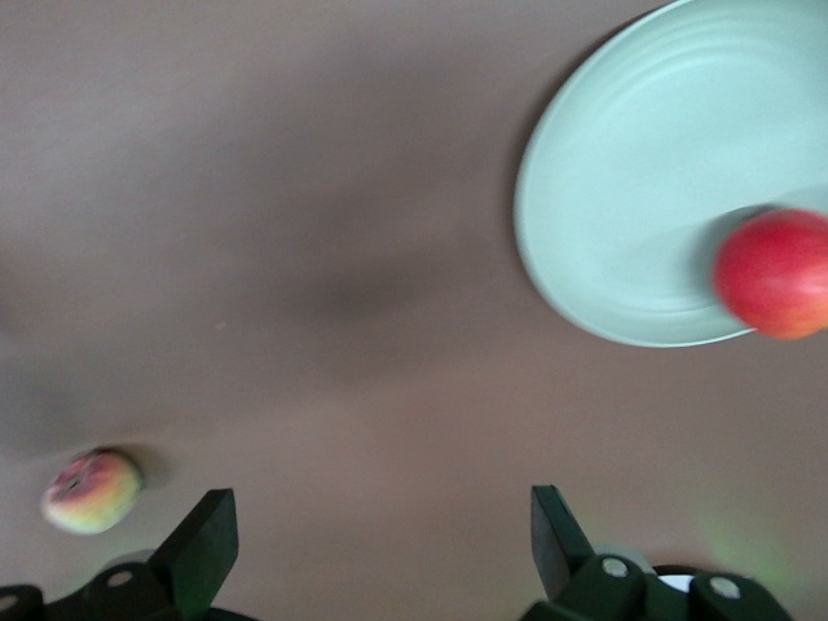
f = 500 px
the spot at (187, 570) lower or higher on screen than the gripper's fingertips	lower
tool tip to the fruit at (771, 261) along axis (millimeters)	131
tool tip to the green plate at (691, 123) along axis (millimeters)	152
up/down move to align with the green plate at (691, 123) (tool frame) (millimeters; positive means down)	-157
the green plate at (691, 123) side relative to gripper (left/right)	right
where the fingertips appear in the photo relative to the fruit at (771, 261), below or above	below
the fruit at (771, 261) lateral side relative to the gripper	right
